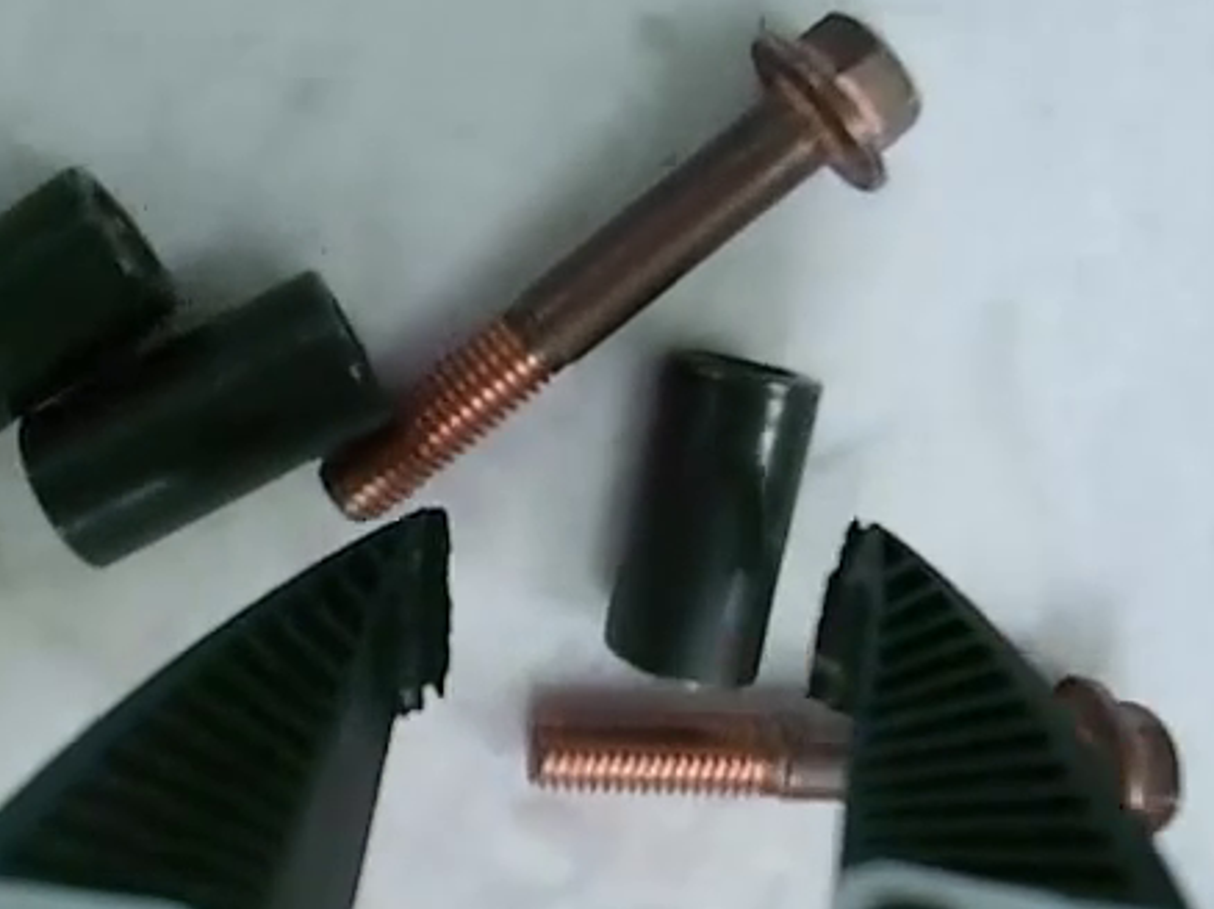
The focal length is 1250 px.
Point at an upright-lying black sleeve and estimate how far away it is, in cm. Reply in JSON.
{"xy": [719, 514], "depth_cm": 12.7}
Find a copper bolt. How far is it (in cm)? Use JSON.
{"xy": [625, 272], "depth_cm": 12.8}
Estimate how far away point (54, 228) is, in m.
0.115
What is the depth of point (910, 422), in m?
0.144
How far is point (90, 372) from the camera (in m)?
0.123
